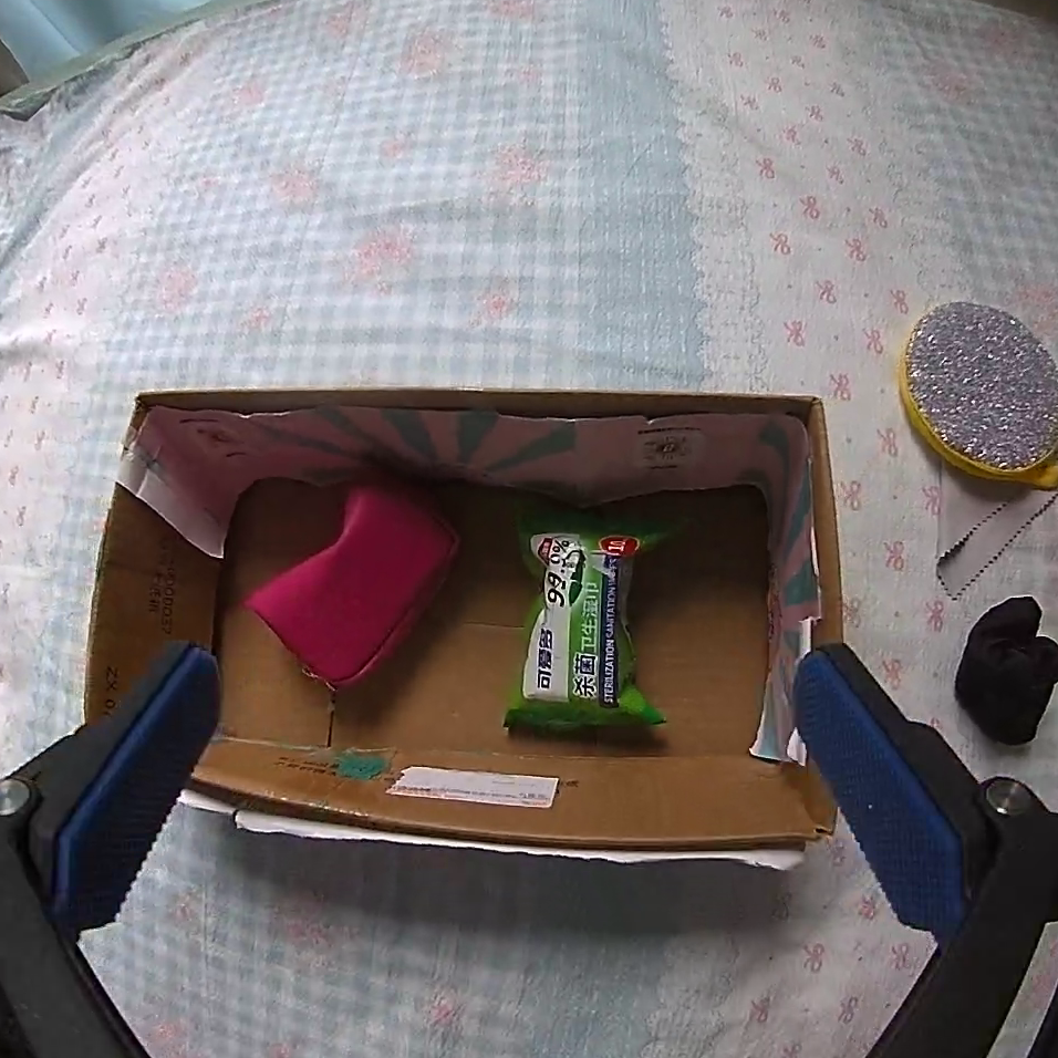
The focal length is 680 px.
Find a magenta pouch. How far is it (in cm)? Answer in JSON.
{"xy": [353, 598], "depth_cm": 30.1}
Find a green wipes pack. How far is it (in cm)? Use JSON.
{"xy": [582, 631], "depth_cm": 28.0}
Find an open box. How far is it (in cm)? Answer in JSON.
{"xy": [823, 587], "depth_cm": 22.0}
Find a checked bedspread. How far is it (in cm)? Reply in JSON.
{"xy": [502, 199], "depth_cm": 40.8}
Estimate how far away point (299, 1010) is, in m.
0.27
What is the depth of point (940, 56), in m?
0.38
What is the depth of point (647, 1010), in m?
0.24
